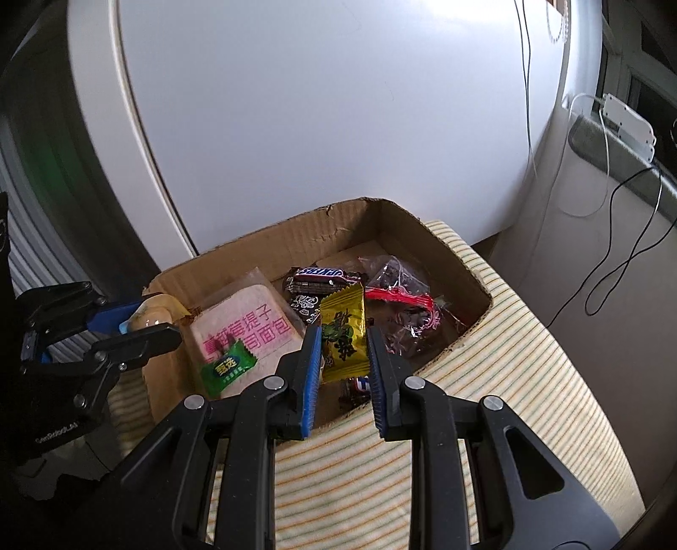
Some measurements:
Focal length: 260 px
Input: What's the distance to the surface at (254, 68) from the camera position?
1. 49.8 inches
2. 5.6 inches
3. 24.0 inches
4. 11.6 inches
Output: 2. 5.6 inches
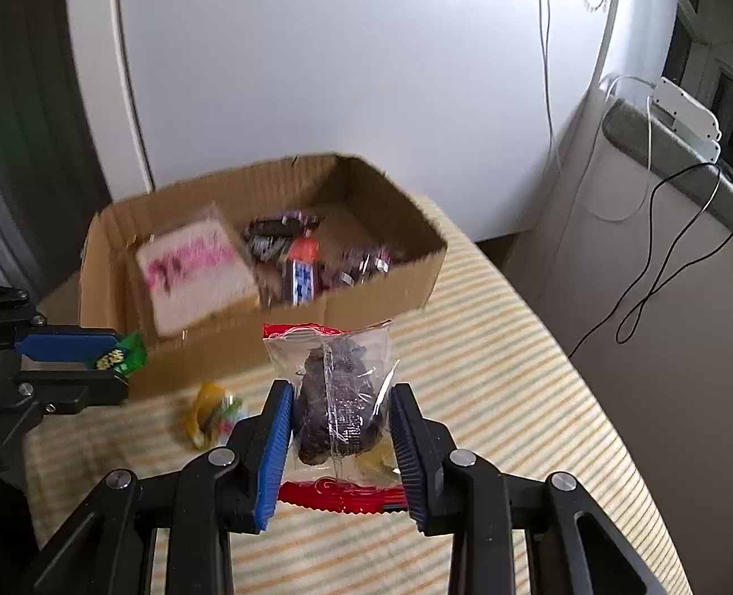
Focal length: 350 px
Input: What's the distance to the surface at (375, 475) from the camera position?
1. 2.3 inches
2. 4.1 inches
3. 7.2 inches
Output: 2. 4.1 inches
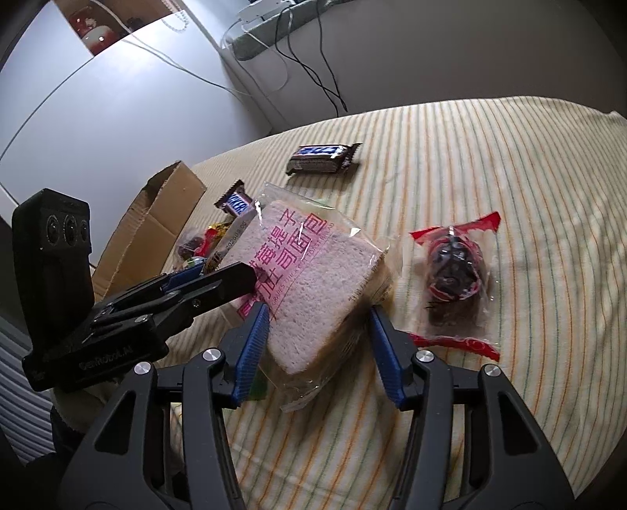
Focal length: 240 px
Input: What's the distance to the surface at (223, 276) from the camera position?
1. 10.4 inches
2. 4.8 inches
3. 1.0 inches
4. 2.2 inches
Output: 2. 4.8 inches
